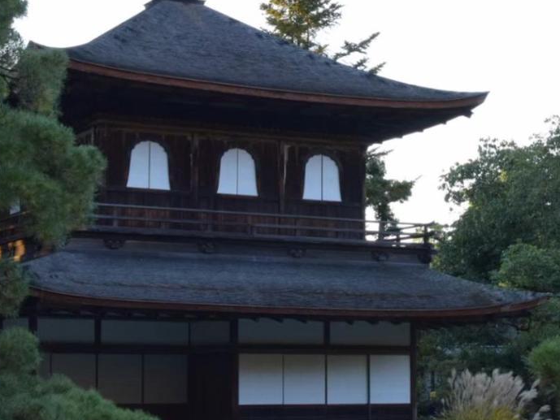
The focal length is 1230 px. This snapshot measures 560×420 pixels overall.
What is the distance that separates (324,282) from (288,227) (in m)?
1.04

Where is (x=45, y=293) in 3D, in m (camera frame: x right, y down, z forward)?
(-2.65, 0.95, 14.03)

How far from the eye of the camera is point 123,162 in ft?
55.6

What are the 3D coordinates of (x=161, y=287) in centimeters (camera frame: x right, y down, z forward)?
(-148, 96, 1539)

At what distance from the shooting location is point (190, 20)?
19.5 metres

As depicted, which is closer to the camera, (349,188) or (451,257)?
(349,188)

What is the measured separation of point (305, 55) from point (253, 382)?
558 cm

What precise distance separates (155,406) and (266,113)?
4477mm

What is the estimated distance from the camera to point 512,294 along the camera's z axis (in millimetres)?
17478

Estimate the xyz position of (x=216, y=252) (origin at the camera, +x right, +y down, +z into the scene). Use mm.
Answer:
(-887, 592, 17231)

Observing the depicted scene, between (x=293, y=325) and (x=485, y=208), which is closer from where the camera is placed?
(x=293, y=325)

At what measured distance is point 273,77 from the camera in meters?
17.7

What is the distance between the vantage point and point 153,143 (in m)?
17.2

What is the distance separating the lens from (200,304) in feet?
49.6

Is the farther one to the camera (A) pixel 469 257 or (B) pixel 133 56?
(A) pixel 469 257

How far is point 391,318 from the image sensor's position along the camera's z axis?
16.4 meters

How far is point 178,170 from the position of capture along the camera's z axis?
1733 cm

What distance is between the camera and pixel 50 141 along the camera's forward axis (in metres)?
8.18

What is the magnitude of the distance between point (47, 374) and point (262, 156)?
448 centimetres

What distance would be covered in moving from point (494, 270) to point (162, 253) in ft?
34.0

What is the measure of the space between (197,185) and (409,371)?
407 centimetres
